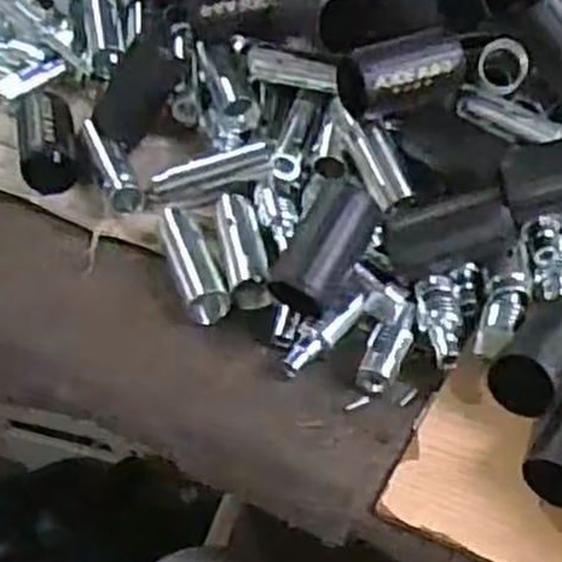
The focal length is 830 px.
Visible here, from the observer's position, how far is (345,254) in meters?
0.405

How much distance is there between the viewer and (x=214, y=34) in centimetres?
52.6

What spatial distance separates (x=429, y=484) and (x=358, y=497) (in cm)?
3.3

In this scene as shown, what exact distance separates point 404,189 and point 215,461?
0.175 metres

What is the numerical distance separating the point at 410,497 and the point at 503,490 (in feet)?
0.137

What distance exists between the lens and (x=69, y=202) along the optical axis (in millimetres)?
524

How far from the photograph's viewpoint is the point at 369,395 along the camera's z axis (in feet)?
1.304

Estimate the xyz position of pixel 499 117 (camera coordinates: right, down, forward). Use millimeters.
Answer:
(119, -86, 457)

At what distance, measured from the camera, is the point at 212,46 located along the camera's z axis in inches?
20.99

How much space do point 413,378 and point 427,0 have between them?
0.214 meters

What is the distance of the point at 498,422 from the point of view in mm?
379

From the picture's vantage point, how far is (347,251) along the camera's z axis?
0.406 metres

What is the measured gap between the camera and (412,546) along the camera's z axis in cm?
35.5

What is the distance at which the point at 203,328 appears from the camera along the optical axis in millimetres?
440

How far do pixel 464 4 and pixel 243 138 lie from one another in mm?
147

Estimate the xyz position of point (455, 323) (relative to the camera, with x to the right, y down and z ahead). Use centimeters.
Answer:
(8.6, 2.2, 40.6)

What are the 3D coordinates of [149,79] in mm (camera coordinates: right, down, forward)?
(-83, -126, 558)

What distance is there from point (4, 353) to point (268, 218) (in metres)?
0.160
